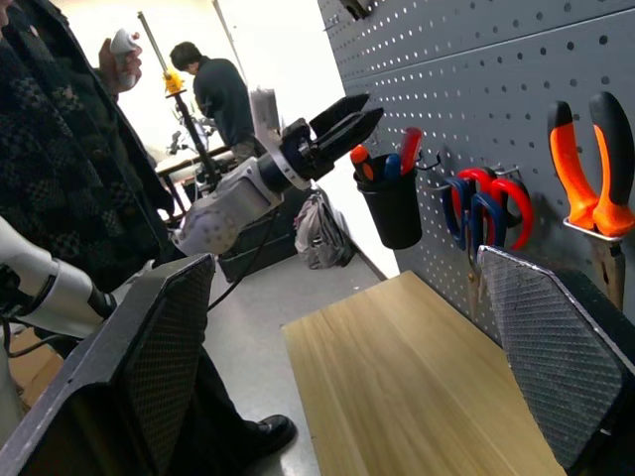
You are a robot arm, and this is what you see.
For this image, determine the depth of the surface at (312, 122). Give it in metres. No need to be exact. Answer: Approx. 0.47 m.
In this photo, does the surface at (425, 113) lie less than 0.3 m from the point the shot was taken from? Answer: No.
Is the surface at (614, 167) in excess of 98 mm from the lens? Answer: Yes.
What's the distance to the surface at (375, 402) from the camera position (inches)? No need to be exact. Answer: Approx. 21 in.
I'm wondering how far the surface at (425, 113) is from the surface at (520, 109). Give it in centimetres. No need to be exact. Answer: Approx. 16 cm.
